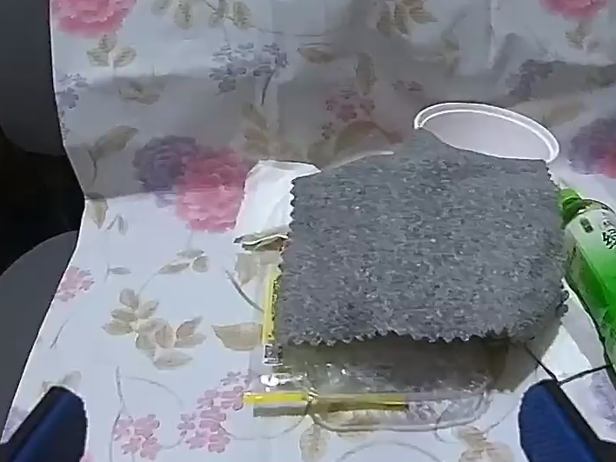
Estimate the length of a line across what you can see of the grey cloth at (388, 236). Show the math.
Physical size ≈ 21.1 cm
Edge pixels: (289, 239), (561, 232)
Size in the image = sqrt((561 - 289)^2 + (239 - 232)^2) = 272 px
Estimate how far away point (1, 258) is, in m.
0.98
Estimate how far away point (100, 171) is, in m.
0.56
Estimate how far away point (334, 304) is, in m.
0.35
